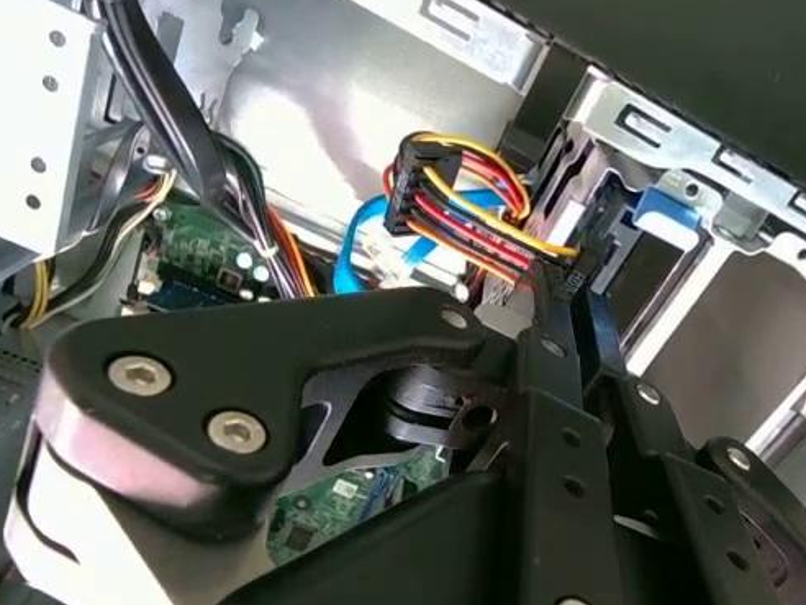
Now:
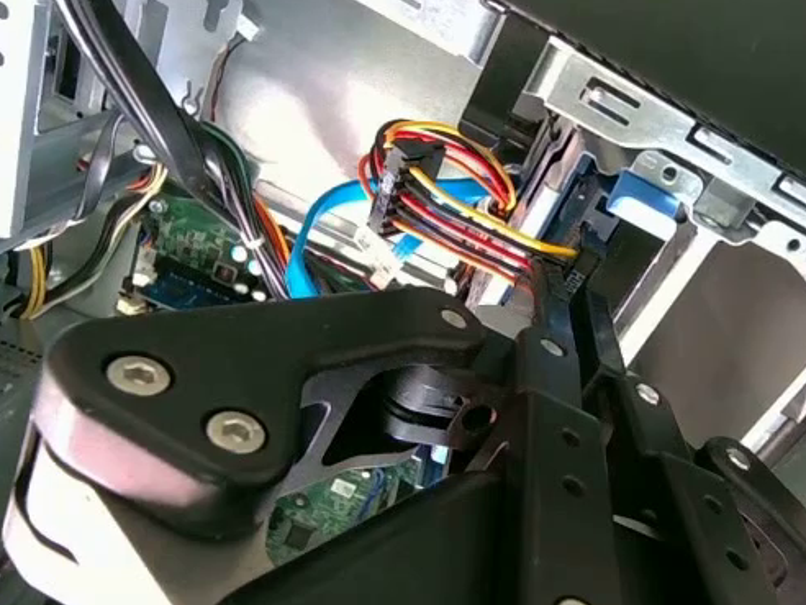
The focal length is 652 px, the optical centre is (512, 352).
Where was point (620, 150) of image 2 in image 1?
[646, 168]
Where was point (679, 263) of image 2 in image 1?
[696, 271]
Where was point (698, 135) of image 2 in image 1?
[723, 156]
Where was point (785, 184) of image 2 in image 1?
[800, 200]
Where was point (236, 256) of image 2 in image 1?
[241, 263]
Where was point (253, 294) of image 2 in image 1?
[258, 299]
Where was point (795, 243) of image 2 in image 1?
[804, 253]
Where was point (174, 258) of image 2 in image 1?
[177, 265]
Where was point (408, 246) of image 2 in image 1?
[418, 254]
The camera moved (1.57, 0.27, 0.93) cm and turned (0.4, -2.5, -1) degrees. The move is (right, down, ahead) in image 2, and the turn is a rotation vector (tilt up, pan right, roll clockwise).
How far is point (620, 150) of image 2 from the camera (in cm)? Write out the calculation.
Same point in image 1: (646, 168)
Lens distortion: small
Without the rotation = (646, 168) rotated by (-0.4, 2.5, 1) degrees = (679, 174)
Shift in x = 679 - 620 = 59 px
Pixels from centre = 679 - 512 = 167 px
Depth = (focal length * move right - pixels from centre * move ahead) / shift = (652 * 1.57 - 167 * 0.93) / 59 = (1023.64 - 155.31) / 59 = 868.33 / 59 = 14.7 cm
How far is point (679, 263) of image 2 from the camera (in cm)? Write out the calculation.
Same point in image 1: (696, 271)
Lens distortion: small
Without the rotation = (696, 271) rotated by (-0.4, 2.5, 1) degrees = (728, 278)
Shift in x = 728 - 679 = 49 px
Pixels from centre = 728 - 512 = 216 px
Depth = (focal length * move right - pixels from centre * move ahead) / shift = (652 * 1.57 - 216 * 0.93) / 49 = (1023.64 - 200.88) / 49 = 822.76 / 49 = 16.8 cm
